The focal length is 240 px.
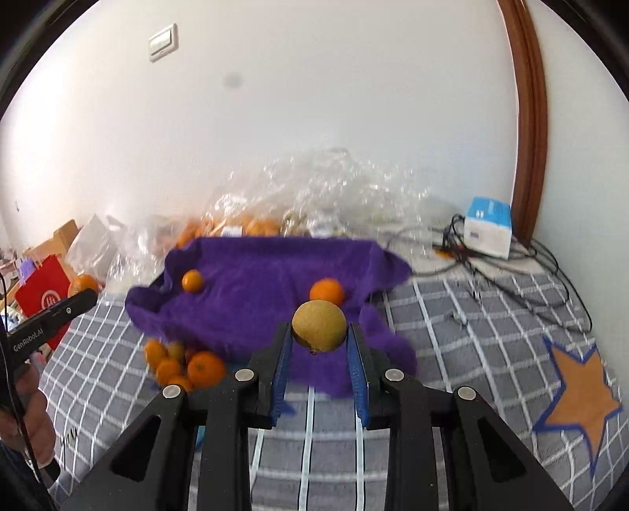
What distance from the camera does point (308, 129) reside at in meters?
0.42

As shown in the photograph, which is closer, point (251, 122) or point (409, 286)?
point (409, 286)

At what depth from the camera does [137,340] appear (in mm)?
265

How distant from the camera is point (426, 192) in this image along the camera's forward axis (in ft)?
1.28

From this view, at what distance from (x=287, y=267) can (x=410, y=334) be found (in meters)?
0.20

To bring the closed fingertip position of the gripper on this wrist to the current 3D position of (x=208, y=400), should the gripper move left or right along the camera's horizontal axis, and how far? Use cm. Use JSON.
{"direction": "left", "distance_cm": 3.7}

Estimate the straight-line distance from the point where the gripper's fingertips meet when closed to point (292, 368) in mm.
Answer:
100

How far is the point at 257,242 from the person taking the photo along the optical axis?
39.5cm

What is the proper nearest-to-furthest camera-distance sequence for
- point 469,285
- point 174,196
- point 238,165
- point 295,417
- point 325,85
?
point 295,417 → point 469,285 → point 325,85 → point 238,165 → point 174,196

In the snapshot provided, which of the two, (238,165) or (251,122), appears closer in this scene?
(251,122)

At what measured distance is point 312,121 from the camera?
0.41 meters

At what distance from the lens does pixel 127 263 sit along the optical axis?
0.38 m

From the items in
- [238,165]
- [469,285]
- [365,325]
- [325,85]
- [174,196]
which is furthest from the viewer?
[174,196]

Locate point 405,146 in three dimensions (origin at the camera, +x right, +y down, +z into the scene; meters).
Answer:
(0.170, -0.241, 0.418)

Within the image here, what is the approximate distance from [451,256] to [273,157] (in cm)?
38.9

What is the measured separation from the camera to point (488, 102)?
0.32 metres

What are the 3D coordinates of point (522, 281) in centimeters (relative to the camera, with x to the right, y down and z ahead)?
(31.4, 2.2, 27.6)

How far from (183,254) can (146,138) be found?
366 millimetres

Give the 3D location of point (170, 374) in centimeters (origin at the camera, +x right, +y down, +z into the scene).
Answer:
(-15.8, 11.3, 20.2)

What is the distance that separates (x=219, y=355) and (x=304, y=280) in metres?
0.16

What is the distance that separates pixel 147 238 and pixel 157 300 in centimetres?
18.4

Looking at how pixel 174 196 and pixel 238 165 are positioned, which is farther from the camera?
pixel 174 196

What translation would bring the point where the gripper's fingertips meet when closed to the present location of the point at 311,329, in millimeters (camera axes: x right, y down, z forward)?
(-5, -8, -21)

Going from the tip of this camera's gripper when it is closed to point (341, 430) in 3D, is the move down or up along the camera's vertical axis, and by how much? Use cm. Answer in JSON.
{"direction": "down", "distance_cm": 10.1}

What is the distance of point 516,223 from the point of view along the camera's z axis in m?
0.43

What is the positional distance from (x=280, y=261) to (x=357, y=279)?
0.13 metres

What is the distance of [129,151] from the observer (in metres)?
0.45
